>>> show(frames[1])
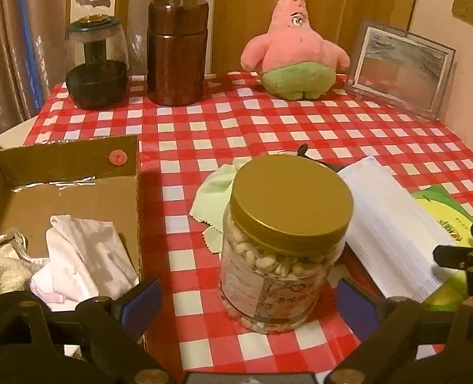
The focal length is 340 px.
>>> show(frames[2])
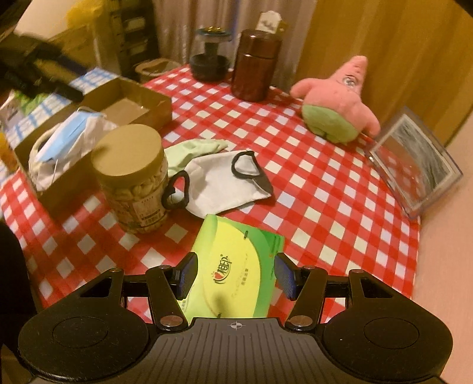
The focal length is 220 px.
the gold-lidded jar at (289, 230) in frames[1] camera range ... 21.8 cm
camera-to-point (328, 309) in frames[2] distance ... 28.7 cm
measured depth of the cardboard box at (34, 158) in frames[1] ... 39.5 cm
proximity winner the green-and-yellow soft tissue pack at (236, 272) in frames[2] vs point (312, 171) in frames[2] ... the green-and-yellow soft tissue pack at (236, 272) in frames[2]
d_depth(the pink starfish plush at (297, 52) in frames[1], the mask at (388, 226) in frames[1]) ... 27.5 cm
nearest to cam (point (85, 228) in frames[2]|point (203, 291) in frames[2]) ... point (203, 291) in frames[2]
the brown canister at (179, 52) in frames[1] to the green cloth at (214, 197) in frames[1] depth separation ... 12.6 cm
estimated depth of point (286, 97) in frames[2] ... 61.2 cm
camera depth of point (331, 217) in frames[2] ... 38.4 cm
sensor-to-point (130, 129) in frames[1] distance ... 54.4 cm
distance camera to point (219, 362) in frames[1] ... 27.2 cm
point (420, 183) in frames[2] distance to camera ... 37.3 cm
